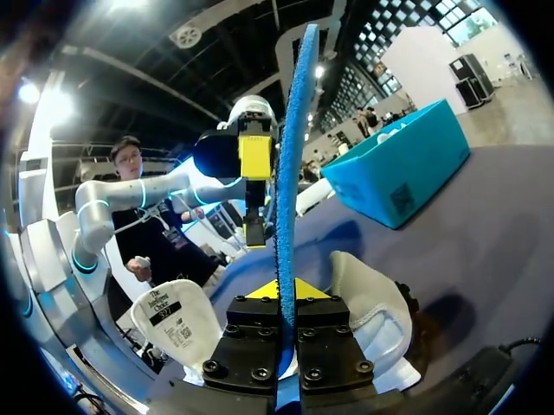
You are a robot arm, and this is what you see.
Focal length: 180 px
Are the camera and pixel <379, 162> less than 13 cm apart?
(A) Yes
(B) No
=> (B) No
Compute the depth of pixel <274, 332> in camera coordinates.
(A) 3.0 cm
(B) 6.5 cm
(C) 1.4 cm
=> (B) 6.5 cm
Of pixel <157, 153> and pixel <319, 119>, which lies nearer to the camera?
(A) pixel <157, 153>
(B) pixel <319, 119>
=> (A) pixel <157, 153>
Estimate the distance from the camera to pixel <335, 201>.
(A) 70.6 cm
(B) 109.9 cm
=> (A) 70.6 cm
need distance pixel <172, 139> to pixel <335, 201>
(A) 318.7 cm
(B) 668.1 cm
(C) 2936.5 cm
(D) 1400.7 cm
=> (B) 668.1 cm
distance camera pixel <417, 266>
(A) 9.3 cm
(B) 17.9 cm
(C) 34.4 cm
(D) 66.0 cm
=> (B) 17.9 cm
Could you check if pixel <172, 139> is closer to the camera than 200 cm?
(A) No
(B) Yes
=> (A) No
Give me the direct distance from pixel <274, 332> to pixel <417, 266>.
(A) 20.2 cm
(B) 14.1 cm
=> (A) 20.2 cm
